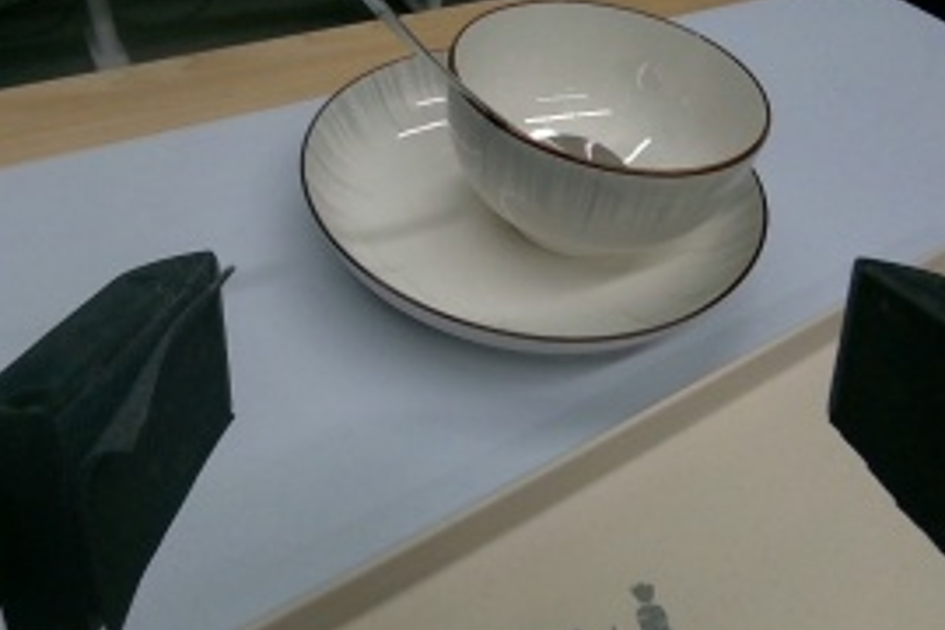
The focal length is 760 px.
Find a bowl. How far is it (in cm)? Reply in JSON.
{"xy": [607, 117], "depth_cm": 31.7}
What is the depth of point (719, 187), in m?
0.248
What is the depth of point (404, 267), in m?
0.284
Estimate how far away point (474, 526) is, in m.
0.210
